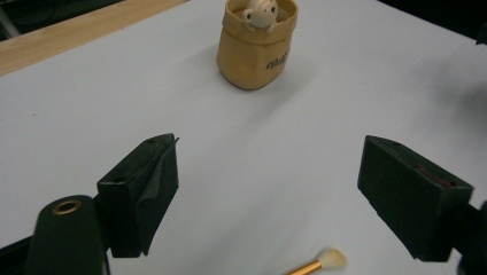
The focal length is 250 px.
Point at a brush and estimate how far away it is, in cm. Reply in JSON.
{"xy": [332, 260], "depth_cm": 19.0}
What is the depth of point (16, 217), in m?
0.187
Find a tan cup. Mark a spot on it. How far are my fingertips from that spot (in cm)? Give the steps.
Where the fingertips would meet: at (264, 154), depth ≈ 11.4 cm
Tan cup: at (253, 54), depth ≈ 24.9 cm
Forward = object depth - fingertip depth = 24.9 - 11.4 = 13.5 cm
Right of the fingertips ≈ 0.0 cm
Down from the fingertips ≈ -9.1 cm
Straight-line distance = sqrt(forward^2 + right^2 + down^2) = sqrt(13.5^2 + 0.0^2 + (-9.1)^2) = 16.3 cm
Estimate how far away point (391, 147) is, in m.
0.084
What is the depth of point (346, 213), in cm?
21.4
